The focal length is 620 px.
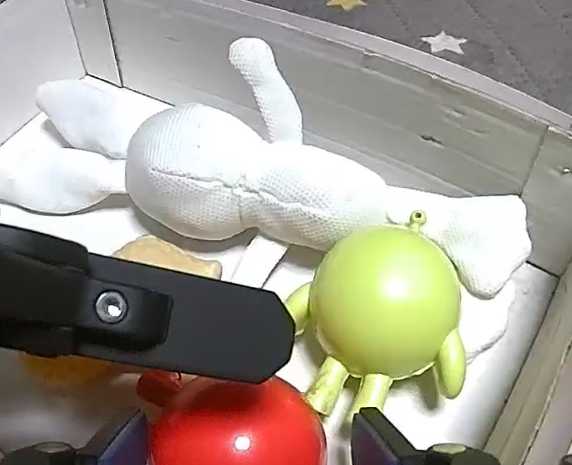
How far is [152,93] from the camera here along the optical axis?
1.007ft

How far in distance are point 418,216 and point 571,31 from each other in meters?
0.234

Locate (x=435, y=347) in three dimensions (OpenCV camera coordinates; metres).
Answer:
(0.045, 0.034, 0.179)

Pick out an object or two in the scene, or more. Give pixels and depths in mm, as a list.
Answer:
- white plush rabbit (232, 179): 217 mm

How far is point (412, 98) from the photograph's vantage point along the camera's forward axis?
0.222 metres

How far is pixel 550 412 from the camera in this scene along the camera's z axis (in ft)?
0.449

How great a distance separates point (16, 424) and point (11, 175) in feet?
0.375

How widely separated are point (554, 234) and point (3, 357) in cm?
21.9

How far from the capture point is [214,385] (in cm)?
14.4

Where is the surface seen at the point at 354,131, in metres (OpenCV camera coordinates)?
(0.028, -0.041, 0.246)

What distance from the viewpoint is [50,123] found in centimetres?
30.7

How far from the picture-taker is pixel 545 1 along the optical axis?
14.95 inches

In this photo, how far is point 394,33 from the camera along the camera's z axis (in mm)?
350

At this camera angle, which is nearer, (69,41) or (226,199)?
(226,199)

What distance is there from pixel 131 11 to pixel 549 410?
9.66 inches

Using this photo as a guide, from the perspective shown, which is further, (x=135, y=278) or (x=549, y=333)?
(x=549, y=333)

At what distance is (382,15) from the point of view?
0.364 m

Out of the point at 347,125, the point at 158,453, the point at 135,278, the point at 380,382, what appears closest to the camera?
the point at 135,278
